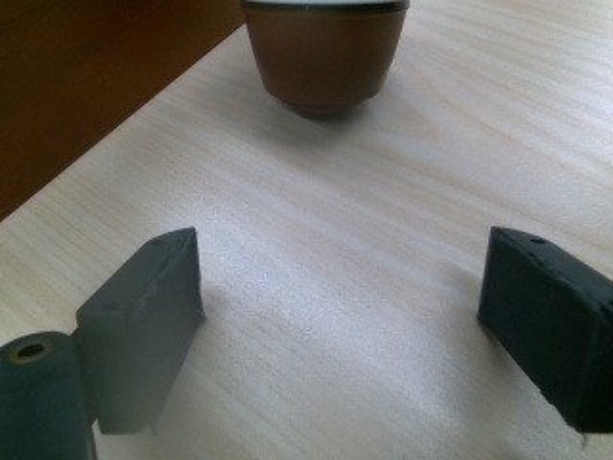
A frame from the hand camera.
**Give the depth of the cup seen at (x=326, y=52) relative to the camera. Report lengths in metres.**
0.107

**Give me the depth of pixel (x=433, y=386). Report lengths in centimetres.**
9.7

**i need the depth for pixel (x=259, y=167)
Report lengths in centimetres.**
12.8

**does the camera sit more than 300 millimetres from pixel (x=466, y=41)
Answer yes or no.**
No.

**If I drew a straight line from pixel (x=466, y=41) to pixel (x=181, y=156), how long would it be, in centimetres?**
11.3

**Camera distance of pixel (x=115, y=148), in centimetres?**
13.2

